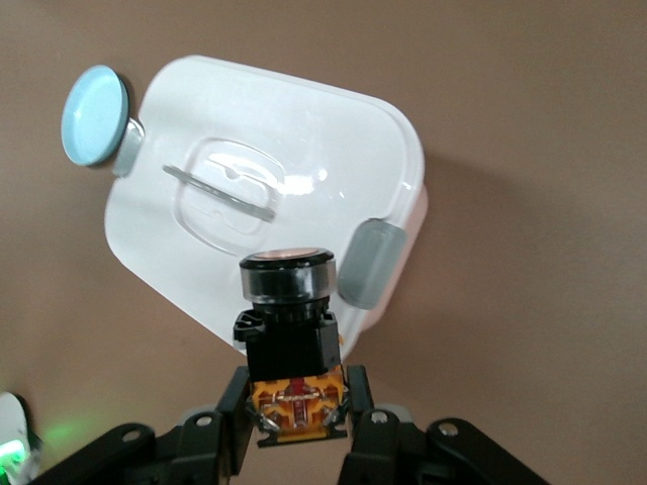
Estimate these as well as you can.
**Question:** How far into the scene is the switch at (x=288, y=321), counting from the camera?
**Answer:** 14.0 centimetres

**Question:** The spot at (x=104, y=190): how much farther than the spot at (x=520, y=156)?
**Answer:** 31.0 centimetres

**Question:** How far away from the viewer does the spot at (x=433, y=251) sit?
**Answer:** 41.7 centimetres

